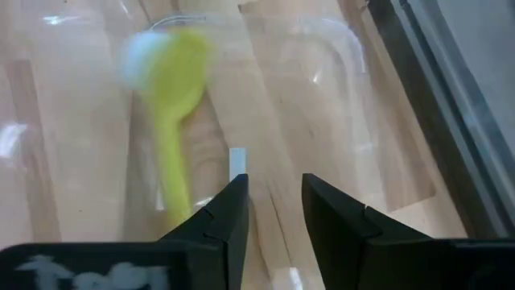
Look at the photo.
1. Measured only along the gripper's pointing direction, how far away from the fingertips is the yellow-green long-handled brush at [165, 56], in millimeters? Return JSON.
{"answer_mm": 60}
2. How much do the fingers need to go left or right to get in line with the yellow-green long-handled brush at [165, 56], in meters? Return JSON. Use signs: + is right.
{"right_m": -0.062}
